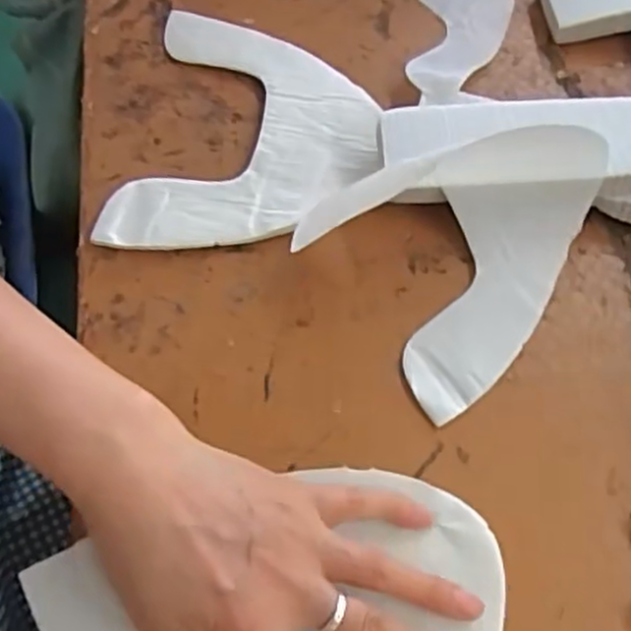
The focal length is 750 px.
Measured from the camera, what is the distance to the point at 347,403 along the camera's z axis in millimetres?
414

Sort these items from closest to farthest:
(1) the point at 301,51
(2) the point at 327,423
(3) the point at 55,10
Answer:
(2) the point at 327,423 → (1) the point at 301,51 → (3) the point at 55,10

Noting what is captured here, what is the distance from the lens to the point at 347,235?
447mm

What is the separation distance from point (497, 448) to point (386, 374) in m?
0.070

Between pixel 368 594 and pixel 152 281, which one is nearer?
pixel 368 594

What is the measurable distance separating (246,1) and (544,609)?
42.6 centimetres

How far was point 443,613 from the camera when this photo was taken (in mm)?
356

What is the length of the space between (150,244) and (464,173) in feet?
0.606

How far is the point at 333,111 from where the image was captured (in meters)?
0.487

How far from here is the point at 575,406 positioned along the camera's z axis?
0.423 m

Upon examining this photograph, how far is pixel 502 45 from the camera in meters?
0.520

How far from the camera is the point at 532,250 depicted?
0.450m

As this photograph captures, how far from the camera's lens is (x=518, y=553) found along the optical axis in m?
0.390

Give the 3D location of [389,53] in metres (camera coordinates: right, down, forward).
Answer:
(0.051, -0.182, 0.511)

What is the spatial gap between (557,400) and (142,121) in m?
0.306

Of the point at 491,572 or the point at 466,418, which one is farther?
the point at 466,418

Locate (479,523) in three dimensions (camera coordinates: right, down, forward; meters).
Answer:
(0.080, 0.101, 0.378)

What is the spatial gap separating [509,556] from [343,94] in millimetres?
298

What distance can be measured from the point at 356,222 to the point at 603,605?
0.781 feet

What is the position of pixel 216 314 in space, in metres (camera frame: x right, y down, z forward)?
(-0.057, -0.001, 0.430)

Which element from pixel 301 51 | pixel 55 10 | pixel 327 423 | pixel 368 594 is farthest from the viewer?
pixel 55 10

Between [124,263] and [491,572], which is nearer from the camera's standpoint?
[491,572]

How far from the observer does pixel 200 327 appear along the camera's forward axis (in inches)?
16.81
